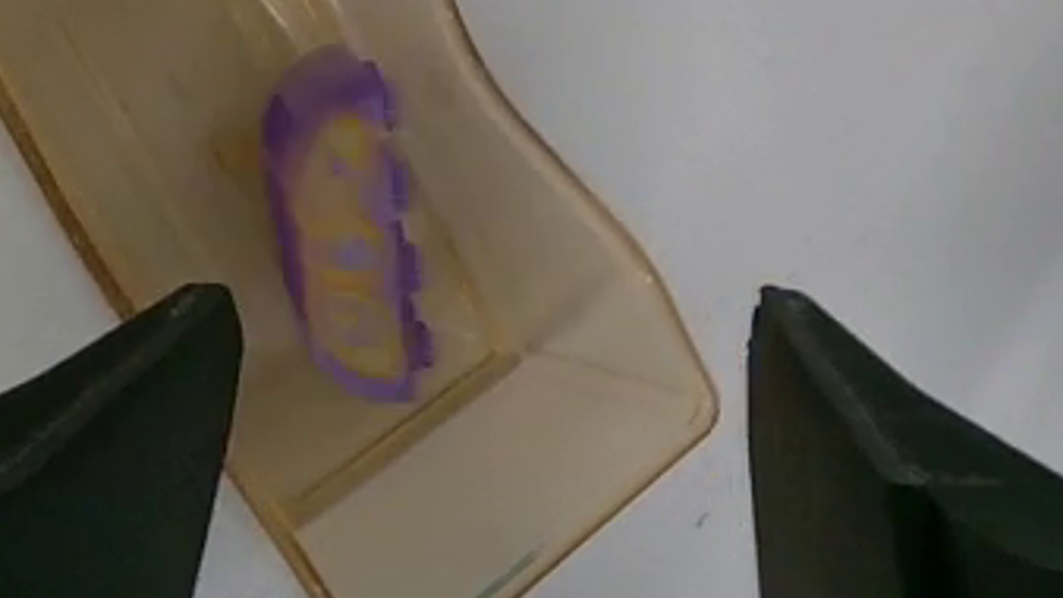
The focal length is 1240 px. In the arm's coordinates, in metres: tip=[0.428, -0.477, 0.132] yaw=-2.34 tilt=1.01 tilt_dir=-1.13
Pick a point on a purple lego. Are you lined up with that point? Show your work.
Purple lego: pixel (338, 193)
Spot straight below the gripper: (210, 280)
Offset right in the image ≈ 0.021 m
Offset up in the image ≈ 0.017 m
Image right, in the arm's axes = (cos(yaw), sin(yaw)) = (cos(-2.34), sin(-2.34)) = (-0.696, -0.718)
Image up, in the arm's axes = (-sin(yaw), cos(yaw)) = (0.718, -0.696)
Move = offset right × image right + offset up × image up = 0.021 × (-0.696, -0.718) + 0.017 × (0.718, -0.696) = (-0.002, -0.027) m
New position = tip + move = (0.428, -0.477) + (-0.002, -0.027) = (0.426, -0.504) m
Distance to move = √((-0.002)² + (-0.027)²) = 0.027 m
Lined up (within 0.02 m)? 0.027 ≥ 0.02, so no
